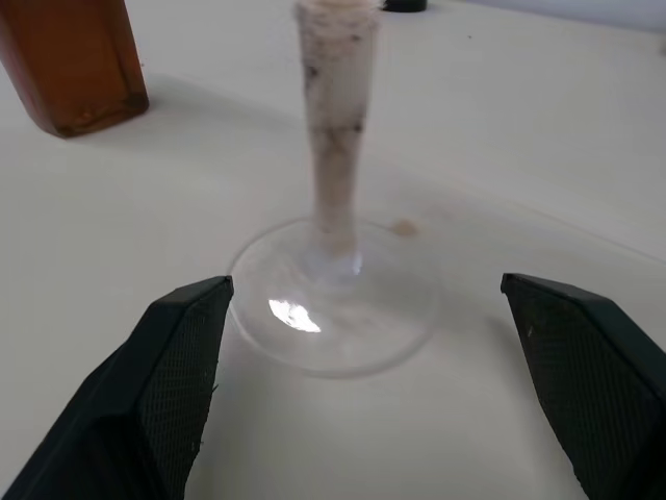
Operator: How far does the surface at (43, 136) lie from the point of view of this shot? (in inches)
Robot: 7.9 in
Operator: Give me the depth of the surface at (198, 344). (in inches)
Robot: 3.0 in
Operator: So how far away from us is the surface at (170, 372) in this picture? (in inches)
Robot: 2.6 in
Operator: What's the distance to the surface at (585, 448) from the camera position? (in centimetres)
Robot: 6.9 cm
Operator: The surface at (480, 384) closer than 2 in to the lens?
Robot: No
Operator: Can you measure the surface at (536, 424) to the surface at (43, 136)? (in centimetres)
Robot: 23.6 cm
